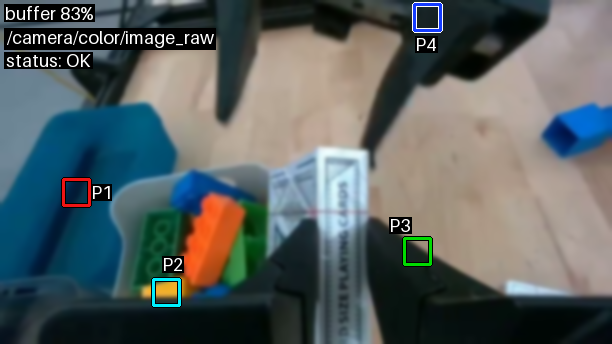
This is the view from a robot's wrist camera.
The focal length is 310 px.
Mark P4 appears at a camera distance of 5 inches.
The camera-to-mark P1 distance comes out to 14 inches.
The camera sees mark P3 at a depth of 3 inches.
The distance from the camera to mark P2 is 9 inches.
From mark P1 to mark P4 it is 16 inches.
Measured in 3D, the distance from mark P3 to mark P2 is 8 inches.
